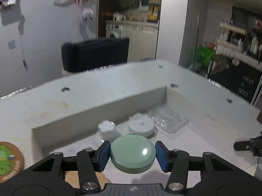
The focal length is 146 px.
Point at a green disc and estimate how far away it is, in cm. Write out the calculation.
Location: (133, 155)
Edges: (110, 153), (155, 153)
Span in pixels = 155 - 110 = 45 px
Physical span ≈ 4.2 cm
Depth = focal length * physical span / span in pixels = 146 * 4.2 / 45 = 13.6 cm
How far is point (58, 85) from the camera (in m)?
0.425
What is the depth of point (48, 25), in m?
0.746
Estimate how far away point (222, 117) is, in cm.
34.1
